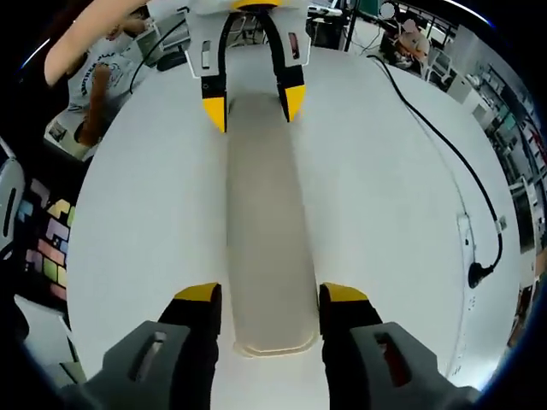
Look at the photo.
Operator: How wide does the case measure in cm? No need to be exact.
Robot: 5 cm
